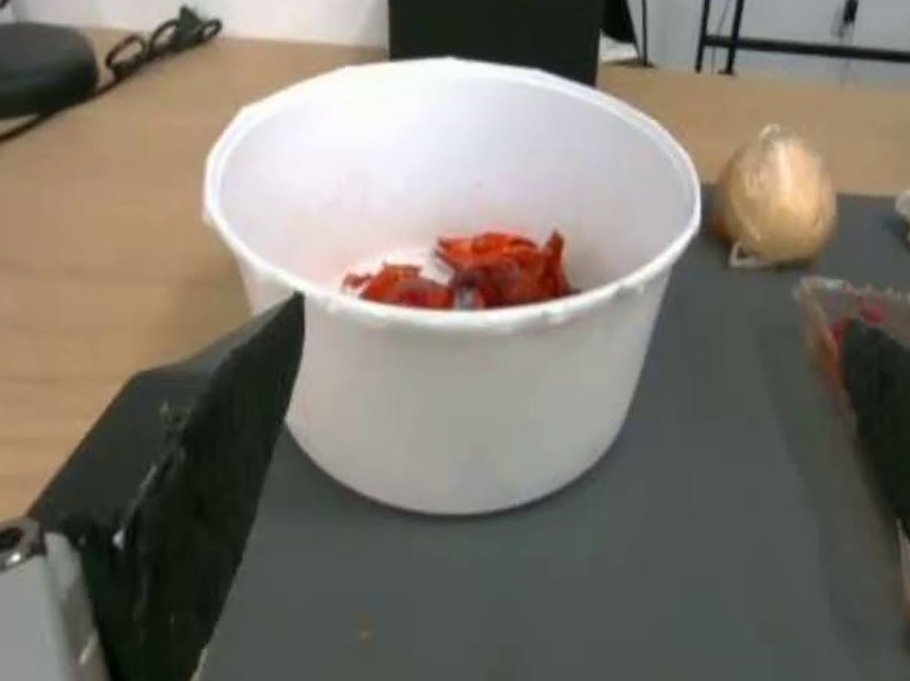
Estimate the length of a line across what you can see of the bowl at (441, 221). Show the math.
True span ≈ 21.6 cm
Endpoints: (342, 483), (501, 64)
Span in the image = √((501 − 342)² + (483 − 64)²) = 448 px
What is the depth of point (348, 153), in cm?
39.7
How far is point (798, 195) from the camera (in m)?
0.447
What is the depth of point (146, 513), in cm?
7.8
